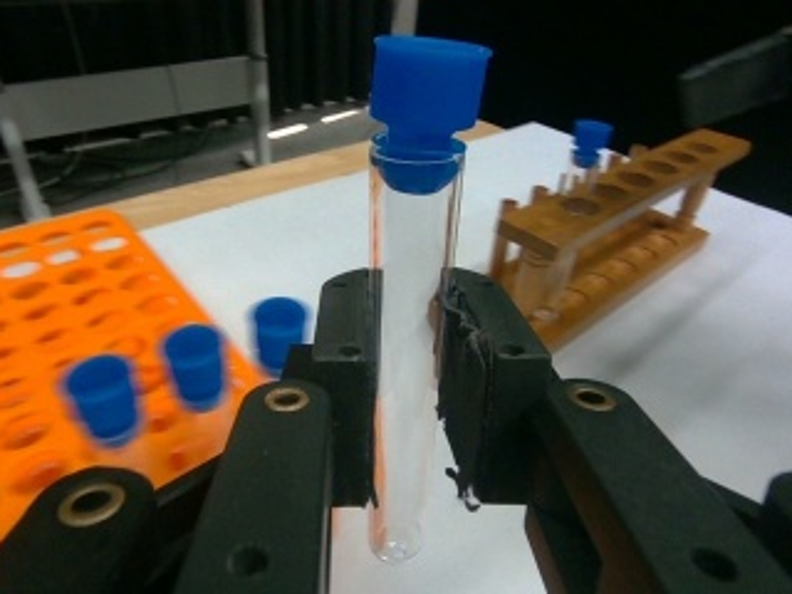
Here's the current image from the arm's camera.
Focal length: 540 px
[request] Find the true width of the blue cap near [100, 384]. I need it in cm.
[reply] I'd say 1.3 centimetres.
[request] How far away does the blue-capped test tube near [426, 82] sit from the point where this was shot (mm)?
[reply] 59 millimetres.
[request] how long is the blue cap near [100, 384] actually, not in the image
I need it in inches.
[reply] It comes to about 0.8 inches.
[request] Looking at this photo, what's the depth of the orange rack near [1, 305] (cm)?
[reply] The depth is 24.9 centimetres.
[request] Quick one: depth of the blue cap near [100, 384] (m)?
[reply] Looks like 0.124 metres.
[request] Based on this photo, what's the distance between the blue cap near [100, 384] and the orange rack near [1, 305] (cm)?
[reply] approx 16.6 centimetres
